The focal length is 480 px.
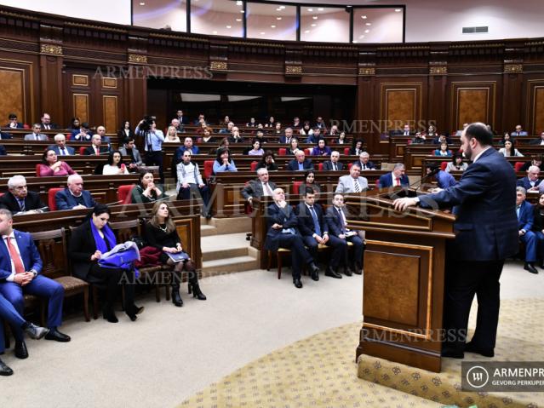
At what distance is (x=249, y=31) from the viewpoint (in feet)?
45.8

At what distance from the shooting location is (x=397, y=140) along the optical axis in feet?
40.2

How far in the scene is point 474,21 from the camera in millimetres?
14008

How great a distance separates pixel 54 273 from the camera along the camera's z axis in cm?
438

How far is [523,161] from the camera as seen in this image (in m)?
9.16

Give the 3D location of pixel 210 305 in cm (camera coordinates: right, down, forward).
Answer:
(-60, 100, 475)

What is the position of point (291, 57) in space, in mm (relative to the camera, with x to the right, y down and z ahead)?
(554, -4131, 13603)

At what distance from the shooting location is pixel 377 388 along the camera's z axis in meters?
2.77

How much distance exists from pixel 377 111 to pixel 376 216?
461 inches

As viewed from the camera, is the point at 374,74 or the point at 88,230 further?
the point at 374,74

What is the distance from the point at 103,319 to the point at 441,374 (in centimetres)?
300

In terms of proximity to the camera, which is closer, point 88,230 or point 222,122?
point 88,230

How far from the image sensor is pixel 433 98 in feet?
44.6

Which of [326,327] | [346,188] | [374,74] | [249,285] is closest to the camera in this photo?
[326,327]

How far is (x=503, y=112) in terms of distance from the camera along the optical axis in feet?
43.5

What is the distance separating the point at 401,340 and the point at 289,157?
21.5ft

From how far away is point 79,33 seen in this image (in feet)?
36.6

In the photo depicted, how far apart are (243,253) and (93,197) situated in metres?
2.20

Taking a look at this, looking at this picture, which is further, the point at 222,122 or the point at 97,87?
the point at 222,122

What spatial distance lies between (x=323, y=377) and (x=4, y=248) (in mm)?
2659

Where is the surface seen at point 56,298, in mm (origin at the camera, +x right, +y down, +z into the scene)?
(-1738, 763, 3918)

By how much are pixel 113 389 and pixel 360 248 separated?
376 cm

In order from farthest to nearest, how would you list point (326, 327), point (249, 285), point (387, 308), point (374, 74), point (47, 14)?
point (374, 74) > point (47, 14) > point (249, 285) > point (326, 327) > point (387, 308)
